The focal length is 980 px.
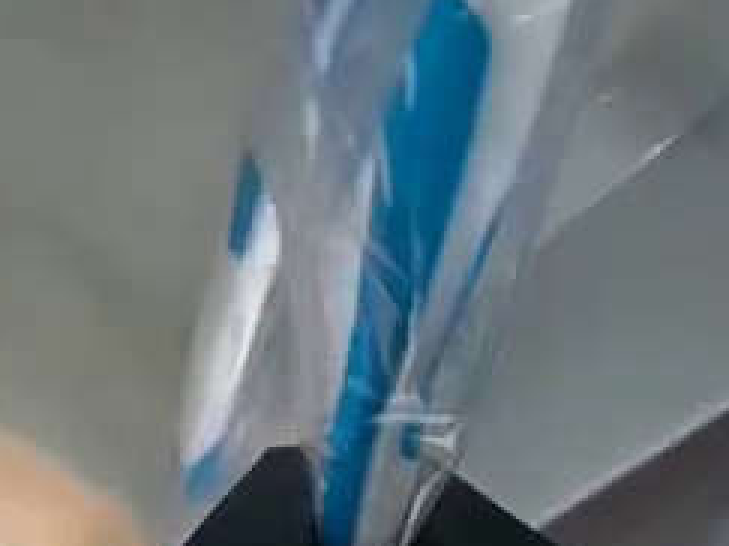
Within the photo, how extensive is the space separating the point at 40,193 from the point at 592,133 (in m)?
0.095

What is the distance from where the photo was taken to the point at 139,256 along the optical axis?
180mm

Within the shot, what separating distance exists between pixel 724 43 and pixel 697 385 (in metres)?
0.055

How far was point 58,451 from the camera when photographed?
0.714 ft

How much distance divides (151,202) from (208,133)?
1.8cm

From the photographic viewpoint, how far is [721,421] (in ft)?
0.431

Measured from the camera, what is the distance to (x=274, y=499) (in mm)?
88

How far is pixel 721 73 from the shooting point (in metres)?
0.159

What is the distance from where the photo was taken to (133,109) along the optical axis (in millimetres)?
164

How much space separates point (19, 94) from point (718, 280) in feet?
0.372

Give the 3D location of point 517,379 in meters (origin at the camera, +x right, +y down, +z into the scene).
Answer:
(0.025, 0.018, 0.164)

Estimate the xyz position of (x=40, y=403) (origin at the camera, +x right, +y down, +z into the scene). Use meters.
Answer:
(-0.071, 0.028, 0.207)

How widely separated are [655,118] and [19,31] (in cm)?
10.3

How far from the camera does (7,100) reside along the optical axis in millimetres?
162

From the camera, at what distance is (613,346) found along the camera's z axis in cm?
15.0

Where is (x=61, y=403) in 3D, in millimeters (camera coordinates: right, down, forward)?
(-66, 28, 207)

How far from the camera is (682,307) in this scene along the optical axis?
0.144 meters
